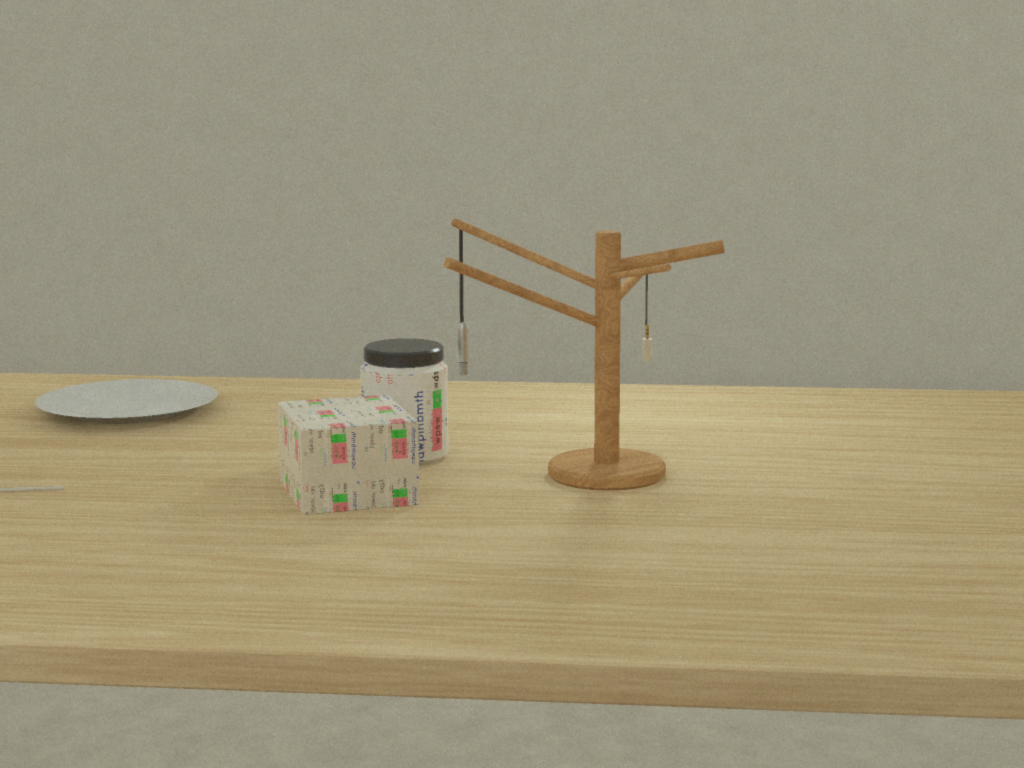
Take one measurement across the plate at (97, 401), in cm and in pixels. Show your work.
Physical size ≈ 18.6 cm
Opposite edges: (35, 401), (210, 401)
Size in the image = 210 - 35 = 175 px
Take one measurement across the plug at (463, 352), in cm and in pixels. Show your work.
Physical size ≈ 5.2 cm
Opposite edges: (463, 322), (463, 375)
Size in the image = 375 - 322 = 53 px
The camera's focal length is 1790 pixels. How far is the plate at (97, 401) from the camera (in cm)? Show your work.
Distance from the camera = focal length × physical size / size in the image = 1790 × 18.6 / 175 = 190.3 cm
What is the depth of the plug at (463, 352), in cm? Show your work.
Distance from the camera = focal length × physical size / size in the image = 1790 × 5.2 / 53 = 175.6 cm
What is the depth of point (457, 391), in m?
2.02
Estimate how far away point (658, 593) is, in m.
1.33
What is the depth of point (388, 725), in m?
2.84
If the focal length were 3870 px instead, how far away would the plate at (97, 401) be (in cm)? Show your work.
Distance from the camera = focal length × physical size / size in the image = 3870 × 18.6 / 175 = 411.3 cm
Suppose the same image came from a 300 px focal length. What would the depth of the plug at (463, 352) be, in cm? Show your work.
Distance from the camera = focal length × physical size / size in the image = 300 × 5.2 / 53 = 29.4 cm
